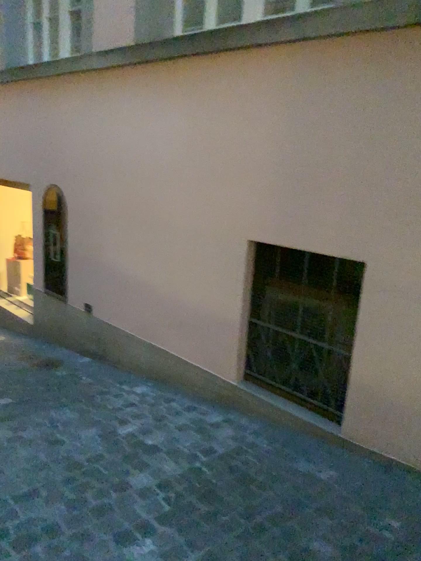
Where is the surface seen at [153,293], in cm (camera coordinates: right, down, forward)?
(-42, 15, 349)

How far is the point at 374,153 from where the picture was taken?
2197 mm

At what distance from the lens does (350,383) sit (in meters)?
2.44

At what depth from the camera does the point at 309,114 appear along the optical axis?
241cm

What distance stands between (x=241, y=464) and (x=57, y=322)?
285 cm

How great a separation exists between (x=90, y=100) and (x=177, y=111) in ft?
3.57

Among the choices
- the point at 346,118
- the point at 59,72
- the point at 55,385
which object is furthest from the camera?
the point at 59,72

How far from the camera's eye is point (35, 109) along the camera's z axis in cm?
442

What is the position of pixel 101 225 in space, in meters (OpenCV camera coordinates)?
(-0.91, -0.41, 3.87)

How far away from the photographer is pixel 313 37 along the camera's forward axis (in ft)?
7.60

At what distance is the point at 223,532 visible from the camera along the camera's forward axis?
1874mm

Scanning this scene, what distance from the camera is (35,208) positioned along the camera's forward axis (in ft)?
15.2

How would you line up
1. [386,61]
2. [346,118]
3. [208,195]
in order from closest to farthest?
[386,61], [346,118], [208,195]

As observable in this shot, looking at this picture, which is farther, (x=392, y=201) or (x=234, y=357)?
(x=234, y=357)

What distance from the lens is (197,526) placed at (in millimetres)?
1919

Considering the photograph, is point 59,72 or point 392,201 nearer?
point 392,201

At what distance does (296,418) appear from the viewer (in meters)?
2.71

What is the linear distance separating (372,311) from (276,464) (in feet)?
3.00

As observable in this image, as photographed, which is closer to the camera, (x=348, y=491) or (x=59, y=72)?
(x=348, y=491)

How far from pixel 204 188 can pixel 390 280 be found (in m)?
1.33

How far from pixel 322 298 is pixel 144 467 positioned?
1.33 meters

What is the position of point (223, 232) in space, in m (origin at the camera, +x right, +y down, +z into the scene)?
(0.09, -0.27, 2.94)

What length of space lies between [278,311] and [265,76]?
139 cm
